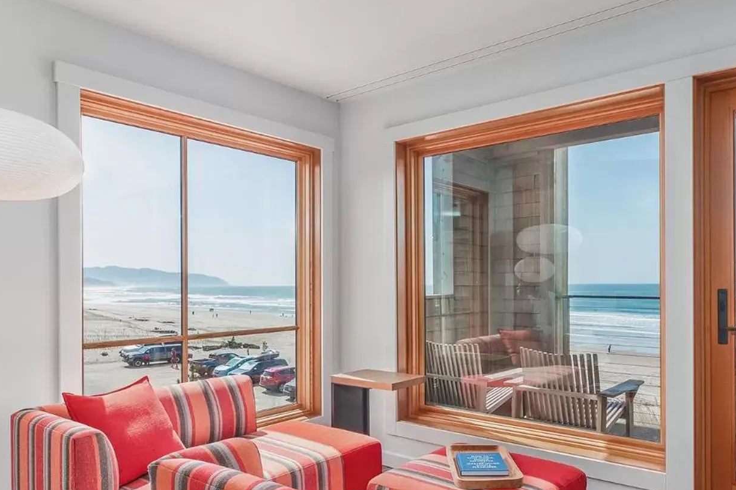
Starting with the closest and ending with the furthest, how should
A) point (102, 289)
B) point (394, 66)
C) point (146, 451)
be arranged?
point (146, 451)
point (102, 289)
point (394, 66)

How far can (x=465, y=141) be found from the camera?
144 inches

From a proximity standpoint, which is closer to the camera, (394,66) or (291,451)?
(291,451)

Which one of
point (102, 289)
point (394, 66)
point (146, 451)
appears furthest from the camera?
point (394, 66)

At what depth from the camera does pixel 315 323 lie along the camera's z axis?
403 centimetres

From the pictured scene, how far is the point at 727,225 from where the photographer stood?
2.65m

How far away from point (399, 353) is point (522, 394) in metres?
0.87

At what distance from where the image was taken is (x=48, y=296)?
2685 mm

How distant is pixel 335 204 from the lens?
420cm

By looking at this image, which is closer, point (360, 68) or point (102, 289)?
point (102, 289)

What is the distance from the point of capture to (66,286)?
2.73 metres

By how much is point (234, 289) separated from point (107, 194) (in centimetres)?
97

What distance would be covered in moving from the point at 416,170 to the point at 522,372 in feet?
5.08

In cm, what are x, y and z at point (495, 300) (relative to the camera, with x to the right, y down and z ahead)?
(81, 35, 349)

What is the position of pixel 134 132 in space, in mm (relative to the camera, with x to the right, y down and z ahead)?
(-1281, -612, 3248)

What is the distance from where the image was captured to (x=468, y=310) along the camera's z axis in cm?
363

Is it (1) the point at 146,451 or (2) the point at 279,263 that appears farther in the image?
(2) the point at 279,263

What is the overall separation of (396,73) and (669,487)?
283cm

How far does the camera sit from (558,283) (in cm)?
321

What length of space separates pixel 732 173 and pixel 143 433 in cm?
296

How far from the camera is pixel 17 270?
8.50ft

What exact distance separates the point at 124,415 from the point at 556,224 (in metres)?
2.44

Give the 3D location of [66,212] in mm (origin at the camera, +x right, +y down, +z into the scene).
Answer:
(-1417, -146, 2757)
